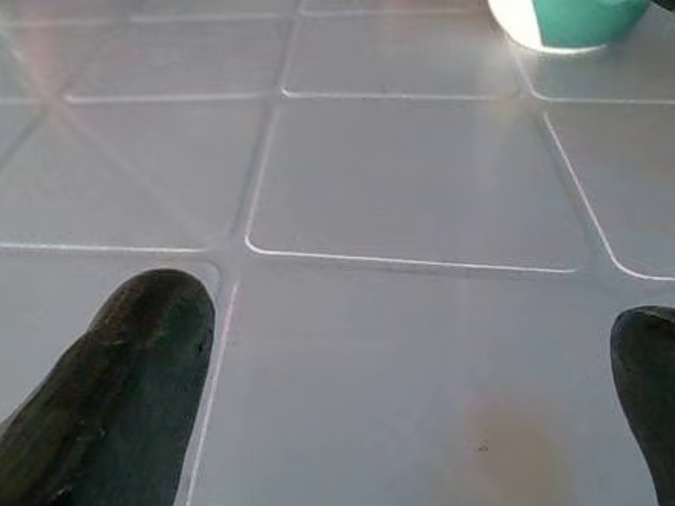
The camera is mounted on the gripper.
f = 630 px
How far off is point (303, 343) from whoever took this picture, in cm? 16.3 centimetres
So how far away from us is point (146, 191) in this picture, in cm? 23.2 centimetres
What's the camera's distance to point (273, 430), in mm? 142 millimetres
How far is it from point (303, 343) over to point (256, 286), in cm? 2.9 centimetres
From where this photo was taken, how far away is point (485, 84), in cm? 27.2 centimetres
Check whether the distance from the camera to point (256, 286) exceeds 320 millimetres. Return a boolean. false
